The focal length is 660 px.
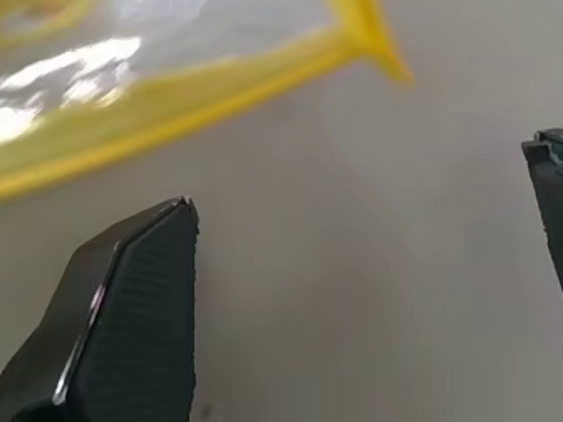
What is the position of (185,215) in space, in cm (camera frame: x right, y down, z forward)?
(-1.4, 0.0, 9.8)

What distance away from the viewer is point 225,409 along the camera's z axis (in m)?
0.093

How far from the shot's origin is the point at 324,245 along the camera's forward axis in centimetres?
10.8

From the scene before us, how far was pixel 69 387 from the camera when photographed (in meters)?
0.065

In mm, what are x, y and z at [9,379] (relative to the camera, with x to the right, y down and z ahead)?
(-27, 17, 69)

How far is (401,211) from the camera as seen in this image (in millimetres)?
112

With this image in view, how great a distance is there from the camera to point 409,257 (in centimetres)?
10.9

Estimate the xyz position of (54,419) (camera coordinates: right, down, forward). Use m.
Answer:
(-0.021, 0.019, 0.065)

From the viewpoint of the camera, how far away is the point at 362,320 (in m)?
0.102

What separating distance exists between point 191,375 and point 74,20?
0.069 meters

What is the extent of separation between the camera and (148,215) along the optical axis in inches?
3.50

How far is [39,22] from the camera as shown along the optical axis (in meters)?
0.117

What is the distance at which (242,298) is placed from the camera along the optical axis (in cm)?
10.1

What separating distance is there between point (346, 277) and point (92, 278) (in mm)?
43

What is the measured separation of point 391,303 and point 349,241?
0.012 metres
